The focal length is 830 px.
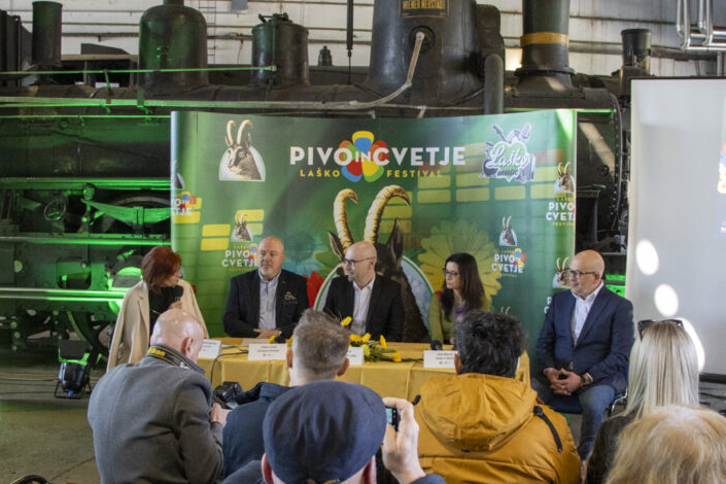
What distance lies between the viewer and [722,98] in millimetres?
4676

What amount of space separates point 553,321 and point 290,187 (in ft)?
7.77

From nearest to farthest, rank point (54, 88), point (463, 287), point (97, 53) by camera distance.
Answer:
point (463, 287), point (54, 88), point (97, 53)

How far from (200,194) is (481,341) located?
391 centimetres

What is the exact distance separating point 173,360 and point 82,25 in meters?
13.1

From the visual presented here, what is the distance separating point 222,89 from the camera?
804cm

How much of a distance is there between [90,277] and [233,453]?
596 centimetres

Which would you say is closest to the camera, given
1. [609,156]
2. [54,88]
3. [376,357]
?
[376,357]

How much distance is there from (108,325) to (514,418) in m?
6.34

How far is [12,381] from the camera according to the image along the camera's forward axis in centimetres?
708

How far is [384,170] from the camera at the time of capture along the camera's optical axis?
6198 mm

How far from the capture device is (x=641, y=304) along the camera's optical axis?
4.83 meters

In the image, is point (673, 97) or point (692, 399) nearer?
point (692, 399)

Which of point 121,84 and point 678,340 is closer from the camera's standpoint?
point 678,340

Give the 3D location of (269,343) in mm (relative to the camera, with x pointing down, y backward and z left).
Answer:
(552, -4472, 510)

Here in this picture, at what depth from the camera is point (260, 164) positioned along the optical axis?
6.19m

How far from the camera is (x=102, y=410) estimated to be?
103 inches

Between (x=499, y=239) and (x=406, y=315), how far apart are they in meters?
0.88

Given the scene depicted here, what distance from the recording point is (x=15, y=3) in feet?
47.9

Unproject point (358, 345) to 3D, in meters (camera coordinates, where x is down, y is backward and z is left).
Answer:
(0.56, -4.48, 0.02)

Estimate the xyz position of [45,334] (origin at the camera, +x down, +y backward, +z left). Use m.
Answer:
(1.22, -10.92, 4.21)

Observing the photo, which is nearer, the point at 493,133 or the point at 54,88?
the point at 493,133

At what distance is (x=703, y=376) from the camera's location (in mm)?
4618
